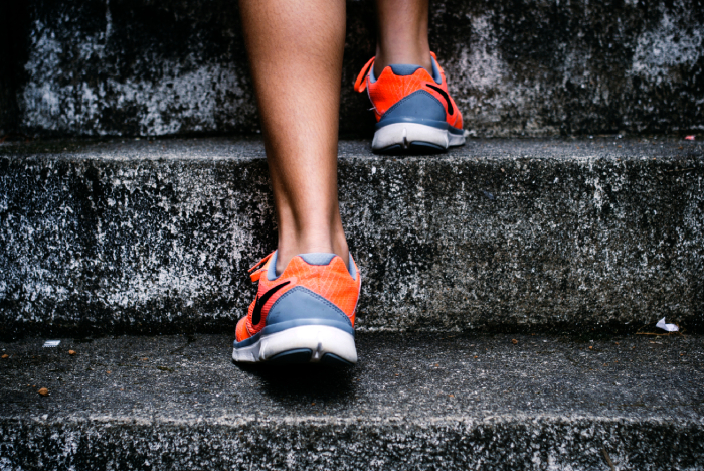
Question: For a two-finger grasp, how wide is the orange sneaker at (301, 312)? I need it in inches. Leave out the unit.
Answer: 4.1

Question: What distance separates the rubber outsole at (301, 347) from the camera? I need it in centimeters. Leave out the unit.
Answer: 41.0

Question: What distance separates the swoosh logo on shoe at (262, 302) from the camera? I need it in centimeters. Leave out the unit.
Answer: 44.8

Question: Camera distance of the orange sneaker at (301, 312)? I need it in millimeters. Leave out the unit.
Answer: 423

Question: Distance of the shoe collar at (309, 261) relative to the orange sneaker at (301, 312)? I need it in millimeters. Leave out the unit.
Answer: 44

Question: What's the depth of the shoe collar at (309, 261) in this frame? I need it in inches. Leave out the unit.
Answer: 17.4

